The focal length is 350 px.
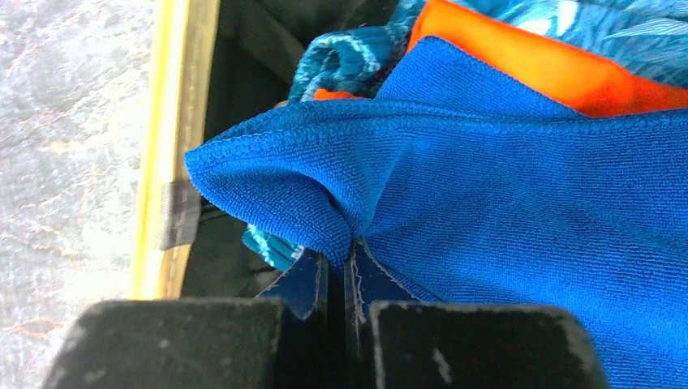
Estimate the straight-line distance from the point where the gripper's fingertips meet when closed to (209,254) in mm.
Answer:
79

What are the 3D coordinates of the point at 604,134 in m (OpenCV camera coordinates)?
(0.101, -0.024, 0.135)

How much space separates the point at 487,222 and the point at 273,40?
0.139 m

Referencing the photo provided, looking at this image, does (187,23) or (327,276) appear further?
(187,23)

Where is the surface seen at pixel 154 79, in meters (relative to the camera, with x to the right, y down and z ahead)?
(-0.077, -0.047, 0.142)

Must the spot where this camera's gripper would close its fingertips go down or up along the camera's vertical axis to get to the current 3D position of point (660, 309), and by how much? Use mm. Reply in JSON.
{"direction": "down", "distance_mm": 22}

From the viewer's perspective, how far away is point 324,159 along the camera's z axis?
109 mm

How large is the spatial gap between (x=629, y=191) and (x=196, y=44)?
0.598 ft

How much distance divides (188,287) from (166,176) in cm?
6.2

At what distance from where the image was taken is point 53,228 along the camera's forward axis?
0.345 meters

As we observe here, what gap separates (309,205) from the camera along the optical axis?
4.25 inches

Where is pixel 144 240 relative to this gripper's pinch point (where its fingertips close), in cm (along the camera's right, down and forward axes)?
(-8.5, 0.3, 0.4)

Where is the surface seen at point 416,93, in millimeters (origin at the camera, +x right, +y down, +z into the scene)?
(31, -42, 145)

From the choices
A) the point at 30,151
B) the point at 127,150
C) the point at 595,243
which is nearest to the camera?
the point at 595,243

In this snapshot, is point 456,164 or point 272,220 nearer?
point 272,220

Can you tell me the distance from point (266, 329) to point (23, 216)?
0.456 m

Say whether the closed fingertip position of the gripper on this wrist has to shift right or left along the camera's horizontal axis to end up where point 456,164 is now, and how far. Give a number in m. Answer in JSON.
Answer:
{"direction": "right", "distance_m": 0.048}

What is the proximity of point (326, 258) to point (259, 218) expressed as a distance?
0.024 metres

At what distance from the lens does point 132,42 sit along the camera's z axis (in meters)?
0.291

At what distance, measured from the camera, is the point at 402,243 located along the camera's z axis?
13.9cm

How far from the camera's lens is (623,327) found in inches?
4.90

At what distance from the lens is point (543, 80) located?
5.63 inches

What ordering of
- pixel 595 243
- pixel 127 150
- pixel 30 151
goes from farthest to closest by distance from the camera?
pixel 30 151 > pixel 127 150 > pixel 595 243

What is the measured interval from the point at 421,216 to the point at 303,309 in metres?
0.084

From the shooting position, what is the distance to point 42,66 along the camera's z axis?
32.7 cm

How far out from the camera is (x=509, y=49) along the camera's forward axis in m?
0.144
